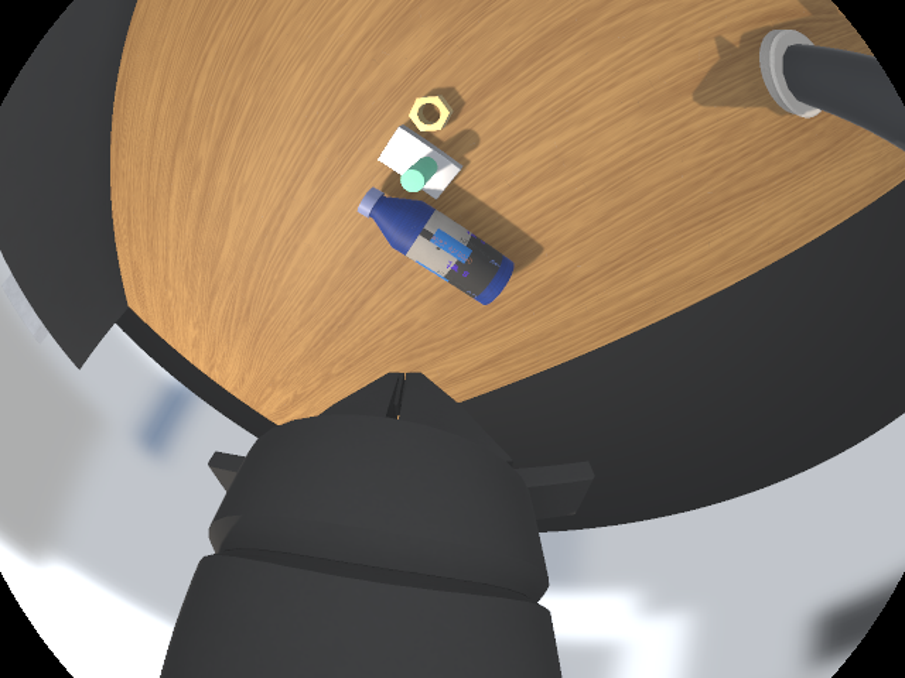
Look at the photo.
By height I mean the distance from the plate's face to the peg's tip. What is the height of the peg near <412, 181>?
About 0.045 m
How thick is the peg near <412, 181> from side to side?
About 0.021 m
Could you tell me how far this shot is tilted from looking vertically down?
About 48°
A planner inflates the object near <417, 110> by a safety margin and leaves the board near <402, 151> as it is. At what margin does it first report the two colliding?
About 0.009 m
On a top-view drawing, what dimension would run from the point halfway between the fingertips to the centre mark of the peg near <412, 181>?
About 0.055 m
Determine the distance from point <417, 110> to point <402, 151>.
About 0.045 m
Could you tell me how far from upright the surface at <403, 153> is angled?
About 90°
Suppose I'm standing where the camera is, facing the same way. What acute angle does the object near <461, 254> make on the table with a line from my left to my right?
About 32°
